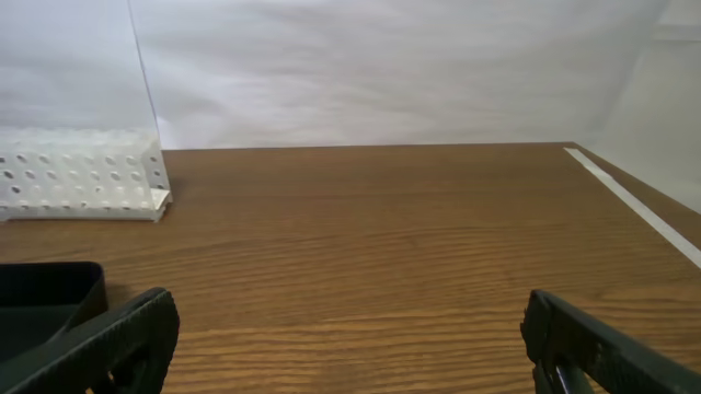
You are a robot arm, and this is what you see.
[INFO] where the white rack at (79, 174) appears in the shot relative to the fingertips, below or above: above
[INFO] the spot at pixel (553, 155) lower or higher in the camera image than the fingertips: higher
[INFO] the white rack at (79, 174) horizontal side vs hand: left
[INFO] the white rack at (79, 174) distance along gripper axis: 0.267 metres
